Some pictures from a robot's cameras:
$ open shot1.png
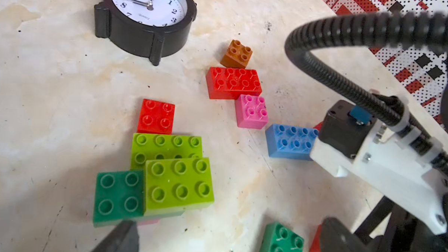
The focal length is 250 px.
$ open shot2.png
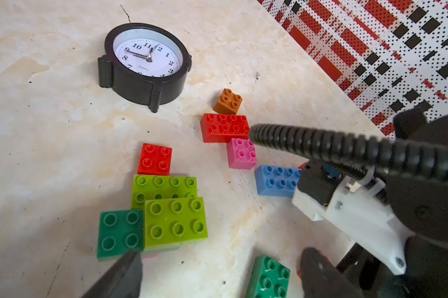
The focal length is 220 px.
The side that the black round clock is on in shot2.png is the left.
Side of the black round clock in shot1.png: left.
